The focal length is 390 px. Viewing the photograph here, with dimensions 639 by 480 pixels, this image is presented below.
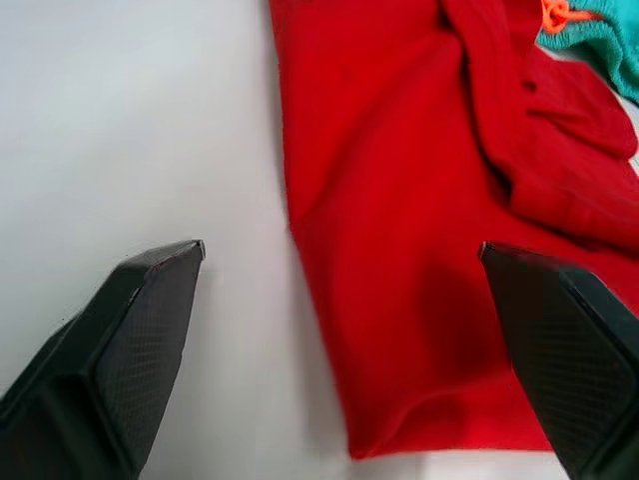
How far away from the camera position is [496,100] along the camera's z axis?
17.2 cm

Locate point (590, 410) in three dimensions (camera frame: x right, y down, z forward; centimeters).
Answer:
(4.4, 2.8, 6.3)

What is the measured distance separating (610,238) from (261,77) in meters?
0.149

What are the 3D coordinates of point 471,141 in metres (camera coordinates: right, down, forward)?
(0.062, -0.039, 0.162)

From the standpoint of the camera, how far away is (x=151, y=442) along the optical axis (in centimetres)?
7.3

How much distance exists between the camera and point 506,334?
87 mm

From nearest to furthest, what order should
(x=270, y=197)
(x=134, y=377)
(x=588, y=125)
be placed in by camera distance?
(x=134, y=377), (x=270, y=197), (x=588, y=125)

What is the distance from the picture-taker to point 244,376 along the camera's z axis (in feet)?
0.323

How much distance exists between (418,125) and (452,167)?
2.0 cm

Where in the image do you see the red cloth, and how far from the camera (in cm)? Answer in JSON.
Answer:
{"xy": [419, 240], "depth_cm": 12.0}

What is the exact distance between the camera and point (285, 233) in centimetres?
12.5

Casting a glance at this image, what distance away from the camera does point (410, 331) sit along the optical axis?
100mm

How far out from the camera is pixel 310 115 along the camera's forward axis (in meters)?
0.135

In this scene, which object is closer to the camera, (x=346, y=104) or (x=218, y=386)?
(x=218, y=386)

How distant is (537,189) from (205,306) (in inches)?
5.01

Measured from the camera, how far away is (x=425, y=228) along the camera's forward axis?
12.4 cm

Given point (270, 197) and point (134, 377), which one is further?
point (270, 197)

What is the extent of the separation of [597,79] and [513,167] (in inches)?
6.25
